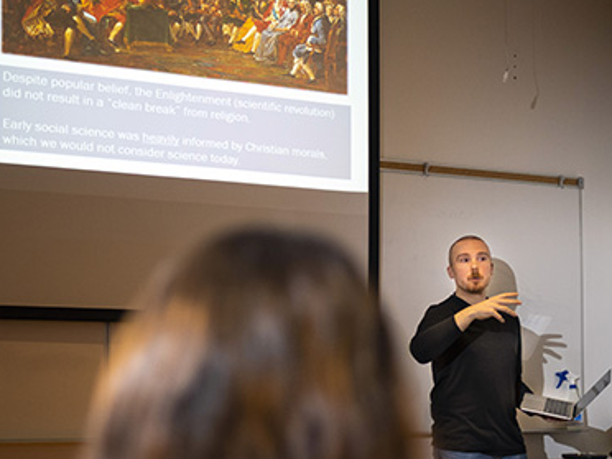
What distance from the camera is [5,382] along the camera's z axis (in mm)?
3744

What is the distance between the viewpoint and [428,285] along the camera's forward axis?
15.8 ft

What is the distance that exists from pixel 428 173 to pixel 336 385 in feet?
14.1

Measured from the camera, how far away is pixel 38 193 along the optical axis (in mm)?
3767

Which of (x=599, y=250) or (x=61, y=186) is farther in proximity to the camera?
(x=599, y=250)

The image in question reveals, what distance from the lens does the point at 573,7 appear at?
17.8 ft

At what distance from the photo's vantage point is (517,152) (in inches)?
202

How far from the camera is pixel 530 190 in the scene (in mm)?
5141

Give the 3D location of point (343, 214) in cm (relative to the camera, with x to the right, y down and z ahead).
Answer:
(15, -6, 440)

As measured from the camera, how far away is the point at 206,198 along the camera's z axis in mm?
4083

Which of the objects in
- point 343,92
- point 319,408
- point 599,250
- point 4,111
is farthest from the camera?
point 599,250

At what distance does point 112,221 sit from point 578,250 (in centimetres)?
246

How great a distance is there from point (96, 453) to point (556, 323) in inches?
187

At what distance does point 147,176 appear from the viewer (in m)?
3.97

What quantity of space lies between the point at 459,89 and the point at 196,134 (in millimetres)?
1511

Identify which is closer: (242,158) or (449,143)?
(242,158)

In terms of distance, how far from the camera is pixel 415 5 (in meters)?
4.91

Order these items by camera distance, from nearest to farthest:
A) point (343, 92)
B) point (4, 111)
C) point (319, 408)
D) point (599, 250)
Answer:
point (319, 408)
point (4, 111)
point (343, 92)
point (599, 250)

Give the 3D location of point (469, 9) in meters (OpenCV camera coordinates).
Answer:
(0.79, -1.06, 5.08)

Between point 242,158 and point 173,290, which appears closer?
point 173,290

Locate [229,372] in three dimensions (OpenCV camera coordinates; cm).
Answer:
(-4, 8, 57)

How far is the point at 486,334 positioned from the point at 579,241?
3.95 ft

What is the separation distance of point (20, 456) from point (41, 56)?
4.78ft
